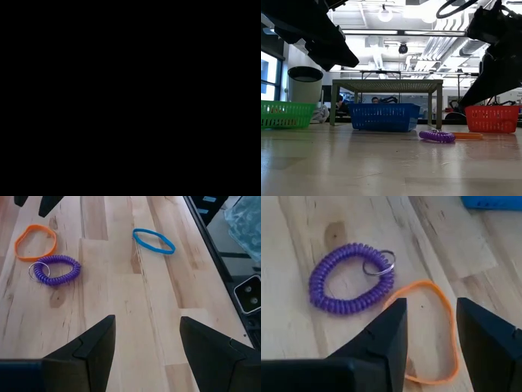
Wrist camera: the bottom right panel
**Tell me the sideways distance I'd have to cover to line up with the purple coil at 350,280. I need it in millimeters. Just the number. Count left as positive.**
53

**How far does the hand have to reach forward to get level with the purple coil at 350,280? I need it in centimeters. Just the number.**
5.7

